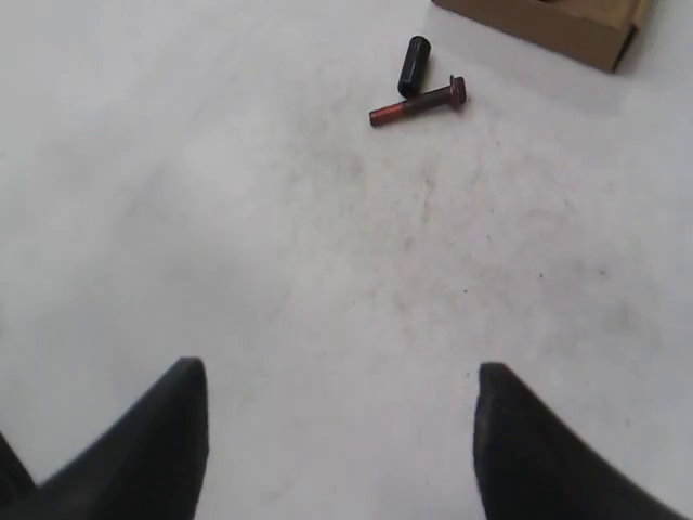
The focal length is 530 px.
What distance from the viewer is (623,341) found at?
28.5 cm

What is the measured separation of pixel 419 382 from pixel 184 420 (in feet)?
0.695

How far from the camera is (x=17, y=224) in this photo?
1.228ft

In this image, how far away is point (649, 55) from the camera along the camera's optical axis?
0.331 meters

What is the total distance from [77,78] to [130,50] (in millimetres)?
44

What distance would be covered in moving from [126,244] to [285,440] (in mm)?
166

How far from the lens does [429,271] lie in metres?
0.316

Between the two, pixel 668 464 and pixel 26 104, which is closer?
pixel 668 464

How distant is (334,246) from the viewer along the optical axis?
331mm

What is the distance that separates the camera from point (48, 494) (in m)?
0.075

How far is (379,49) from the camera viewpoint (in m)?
0.365

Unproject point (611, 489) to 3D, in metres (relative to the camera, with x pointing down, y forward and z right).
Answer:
(0.038, 0.080, 0.038)

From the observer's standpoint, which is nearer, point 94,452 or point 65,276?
point 94,452

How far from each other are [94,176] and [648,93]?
1.192ft

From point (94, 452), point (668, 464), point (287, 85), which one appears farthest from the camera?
point (287, 85)

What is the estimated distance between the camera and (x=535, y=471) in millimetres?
89

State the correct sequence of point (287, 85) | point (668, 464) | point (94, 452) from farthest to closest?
point (287, 85) → point (668, 464) → point (94, 452)

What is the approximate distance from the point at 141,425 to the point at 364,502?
23.0 cm

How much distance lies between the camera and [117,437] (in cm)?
8.8

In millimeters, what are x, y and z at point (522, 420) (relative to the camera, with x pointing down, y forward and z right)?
(33, 96, 30)

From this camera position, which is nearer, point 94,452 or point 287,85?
point 94,452

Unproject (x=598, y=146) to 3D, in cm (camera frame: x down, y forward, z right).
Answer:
(-5.2, 31.7, 14.3)

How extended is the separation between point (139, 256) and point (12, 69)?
0.627ft
